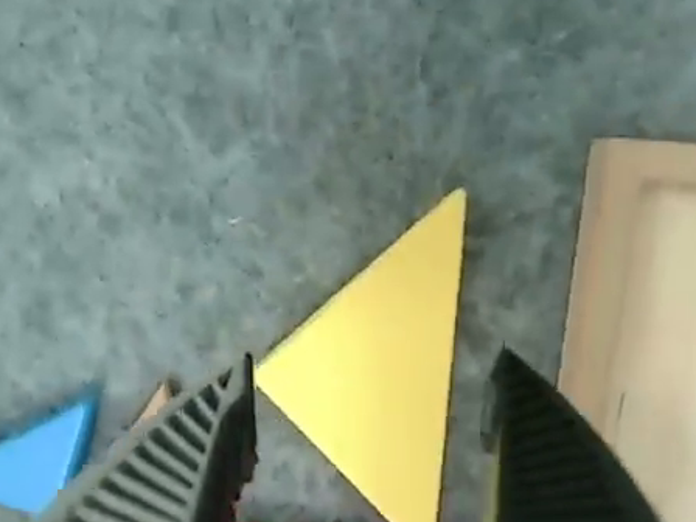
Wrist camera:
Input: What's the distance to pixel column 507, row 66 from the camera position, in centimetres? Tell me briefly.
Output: Pixel column 507, row 66 is at a depth of 17.9 cm.
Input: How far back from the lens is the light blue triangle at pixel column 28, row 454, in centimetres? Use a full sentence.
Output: From the viewpoint of this photo, the light blue triangle at pixel column 28, row 454 is 17.4 cm away.
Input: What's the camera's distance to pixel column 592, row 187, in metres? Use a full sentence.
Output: Pixel column 592, row 187 appears at a camera distance of 0.179 m.
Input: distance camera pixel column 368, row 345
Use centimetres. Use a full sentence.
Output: From where the picture was taken, pixel column 368, row 345 is about 18.0 cm away.
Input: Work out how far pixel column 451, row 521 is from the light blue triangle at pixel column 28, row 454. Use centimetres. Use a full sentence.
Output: The direct distance between pixel column 451, row 521 and the light blue triangle at pixel column 28, row 454 works out to 11.2 cm.
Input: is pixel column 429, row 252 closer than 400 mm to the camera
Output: Yes
